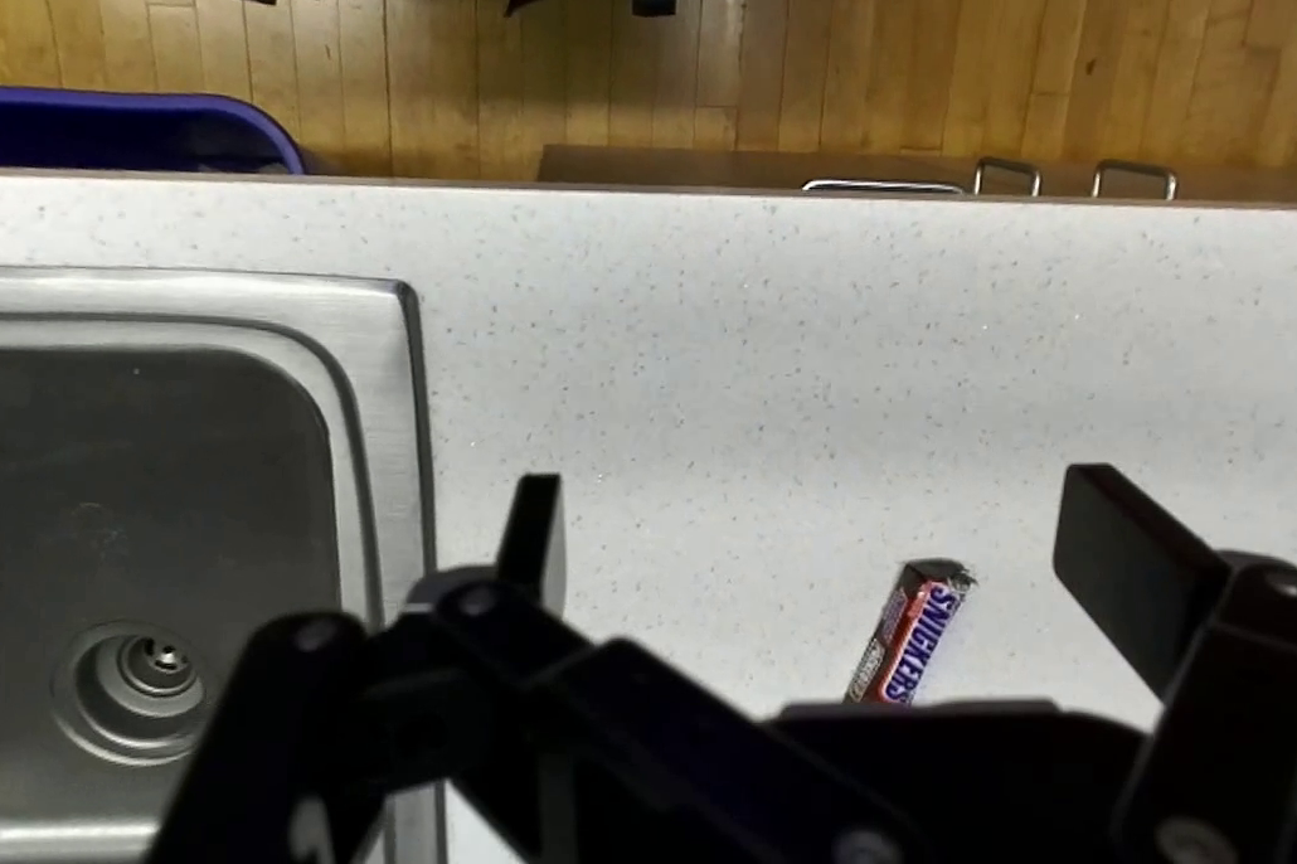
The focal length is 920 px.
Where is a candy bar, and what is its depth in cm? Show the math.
Position in the image: (911, 639)
Endpoints: (880, 619), (934, 648)
Size in the image = √((934 − 880)² + (648 − 619)²) = 61 px
Actual size ≈ 3.1 cm
Depth = focal length × actual size ÷ size in the image = 920 × 3.1 ÷ 61 = 46.8 cm
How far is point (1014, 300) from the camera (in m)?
0.459
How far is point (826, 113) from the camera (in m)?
1.270
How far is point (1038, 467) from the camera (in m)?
0.491
